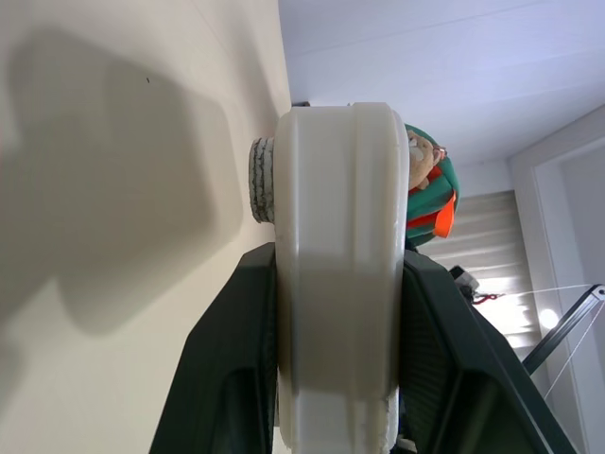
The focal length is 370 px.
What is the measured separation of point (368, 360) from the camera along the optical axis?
73 mm

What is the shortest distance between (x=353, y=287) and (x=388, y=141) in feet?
0.093

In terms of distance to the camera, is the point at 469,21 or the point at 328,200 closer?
the point at 328,200

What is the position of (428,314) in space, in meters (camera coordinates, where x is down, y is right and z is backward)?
(0.015, 0.021, -0.063)

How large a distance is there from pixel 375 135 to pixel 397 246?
0.021 m

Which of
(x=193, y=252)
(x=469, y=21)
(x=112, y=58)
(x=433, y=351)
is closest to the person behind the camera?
(x=433, y=351)

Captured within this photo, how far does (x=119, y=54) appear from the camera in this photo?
0.145 m

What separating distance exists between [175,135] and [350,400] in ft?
0.519

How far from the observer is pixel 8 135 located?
92mm

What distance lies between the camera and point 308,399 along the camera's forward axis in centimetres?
7.7

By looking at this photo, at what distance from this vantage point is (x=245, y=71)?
1.123 feet

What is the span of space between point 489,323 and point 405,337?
0.016 metres

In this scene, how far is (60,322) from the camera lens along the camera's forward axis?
106 millimetres

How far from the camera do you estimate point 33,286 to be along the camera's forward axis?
3.82 inches

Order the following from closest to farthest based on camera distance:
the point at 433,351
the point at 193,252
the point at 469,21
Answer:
the point at 433,351, the point at 193,252, the point at 469,21

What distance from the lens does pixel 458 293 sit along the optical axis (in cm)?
6.7

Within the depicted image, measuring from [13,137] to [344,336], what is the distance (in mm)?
96

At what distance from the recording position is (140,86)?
0.159 meters

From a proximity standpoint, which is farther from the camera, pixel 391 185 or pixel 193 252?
pixel 193 252

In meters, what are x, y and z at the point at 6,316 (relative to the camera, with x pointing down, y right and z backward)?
(0.022, -0.072, -0.090)

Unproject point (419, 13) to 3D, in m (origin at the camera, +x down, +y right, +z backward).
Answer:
(-0.502, 0.272, -0.860)

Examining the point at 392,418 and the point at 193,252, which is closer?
the point at 392,418
